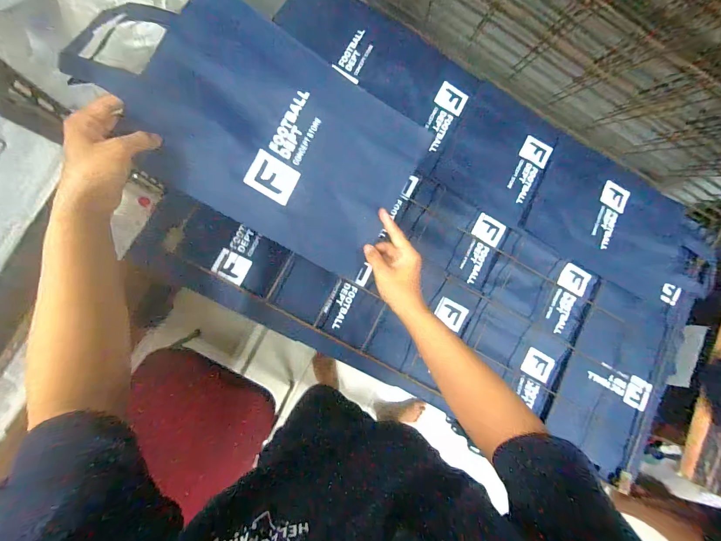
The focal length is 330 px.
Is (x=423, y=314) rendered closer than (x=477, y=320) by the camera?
Yes

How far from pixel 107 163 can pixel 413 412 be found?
1377mm

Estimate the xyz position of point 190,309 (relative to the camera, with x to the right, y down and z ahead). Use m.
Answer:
(-0.654, 0.152, 1.268)

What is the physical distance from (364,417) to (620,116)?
78.8 centimetres

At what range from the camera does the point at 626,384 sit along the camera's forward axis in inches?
28.46

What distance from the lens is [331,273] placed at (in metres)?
0.644

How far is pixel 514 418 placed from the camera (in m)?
0.384

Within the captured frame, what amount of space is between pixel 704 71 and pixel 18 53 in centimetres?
159.4

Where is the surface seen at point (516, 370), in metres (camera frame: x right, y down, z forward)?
(0.325, 0.209, 0.689)

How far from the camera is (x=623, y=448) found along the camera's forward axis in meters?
0.701

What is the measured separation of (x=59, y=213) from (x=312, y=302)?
1.282 feet

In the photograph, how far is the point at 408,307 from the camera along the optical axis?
0.453 metres

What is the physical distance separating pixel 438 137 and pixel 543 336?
18.80 inches

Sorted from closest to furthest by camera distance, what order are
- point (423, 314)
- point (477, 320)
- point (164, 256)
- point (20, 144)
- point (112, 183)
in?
1. point (112, 183)
2. point (423, 314)
3. point (164, 256)
4. point (477, 320)
5. point (20, 144)

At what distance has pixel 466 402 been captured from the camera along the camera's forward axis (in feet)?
1.346

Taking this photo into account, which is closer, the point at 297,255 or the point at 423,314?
the point at 423,314

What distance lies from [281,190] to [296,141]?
0.235 ft

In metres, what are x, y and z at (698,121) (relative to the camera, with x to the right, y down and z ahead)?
(0.569, -0.250, 0.555)

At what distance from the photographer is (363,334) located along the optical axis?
2.159ft

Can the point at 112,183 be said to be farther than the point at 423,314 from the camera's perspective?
No

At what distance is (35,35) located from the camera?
1022mm

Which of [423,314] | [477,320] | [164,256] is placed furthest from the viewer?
[477,320]

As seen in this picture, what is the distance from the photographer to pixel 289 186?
0.464 m
